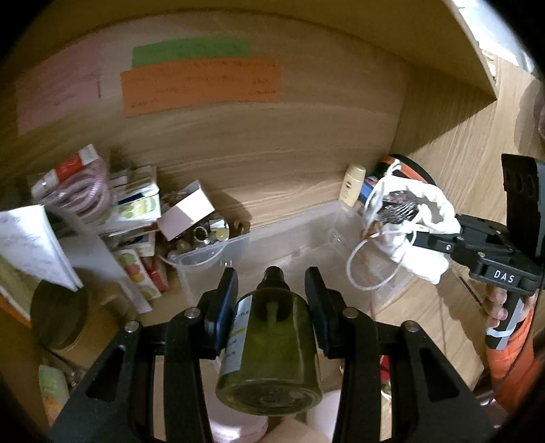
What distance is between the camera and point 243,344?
6.9cm

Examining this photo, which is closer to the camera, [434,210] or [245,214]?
[434,210]

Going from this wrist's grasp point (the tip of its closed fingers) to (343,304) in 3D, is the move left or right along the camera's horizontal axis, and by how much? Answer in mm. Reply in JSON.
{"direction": "right", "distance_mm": 32}

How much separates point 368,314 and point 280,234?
0.565 feet

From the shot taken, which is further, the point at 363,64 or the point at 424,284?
the point at 424,284

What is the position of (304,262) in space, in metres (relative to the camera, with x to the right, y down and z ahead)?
(0.050, 0.060, 0.322)

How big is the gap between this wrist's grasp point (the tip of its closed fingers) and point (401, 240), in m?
0.106

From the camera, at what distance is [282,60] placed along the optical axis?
0.730 ft

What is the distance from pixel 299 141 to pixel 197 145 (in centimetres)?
16.3

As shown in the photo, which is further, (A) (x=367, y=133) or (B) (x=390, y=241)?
(A) (x=367, y=133)

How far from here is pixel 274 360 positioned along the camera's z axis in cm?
6.1

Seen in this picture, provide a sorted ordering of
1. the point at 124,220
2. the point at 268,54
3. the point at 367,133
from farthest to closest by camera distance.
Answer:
the point at 367,133 → the point at 268,54 → the point at 124,220

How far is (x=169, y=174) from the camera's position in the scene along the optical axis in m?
0.261

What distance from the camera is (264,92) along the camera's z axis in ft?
0.809

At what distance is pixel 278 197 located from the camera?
1.248ft

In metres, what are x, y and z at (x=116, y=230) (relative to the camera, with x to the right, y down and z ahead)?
(-0.147, 0.006, 0.159)

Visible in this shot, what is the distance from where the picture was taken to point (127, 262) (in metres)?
0.181

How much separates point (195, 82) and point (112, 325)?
29.4cm

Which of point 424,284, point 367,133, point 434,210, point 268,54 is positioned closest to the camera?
point 434,210

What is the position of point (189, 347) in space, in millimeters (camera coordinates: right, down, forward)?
(-28, 42, 60)

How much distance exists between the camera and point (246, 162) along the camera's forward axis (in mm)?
308

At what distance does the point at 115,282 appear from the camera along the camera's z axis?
0.551ft

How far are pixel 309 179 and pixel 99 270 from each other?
361mm

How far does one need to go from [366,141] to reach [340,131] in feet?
0.277

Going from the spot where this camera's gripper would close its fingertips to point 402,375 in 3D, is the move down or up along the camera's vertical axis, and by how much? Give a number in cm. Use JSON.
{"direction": "down", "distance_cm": 1.7}

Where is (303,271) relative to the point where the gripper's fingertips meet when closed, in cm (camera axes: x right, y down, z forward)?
(4.8, 3.6, 18.0)

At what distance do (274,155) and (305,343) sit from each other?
294mm
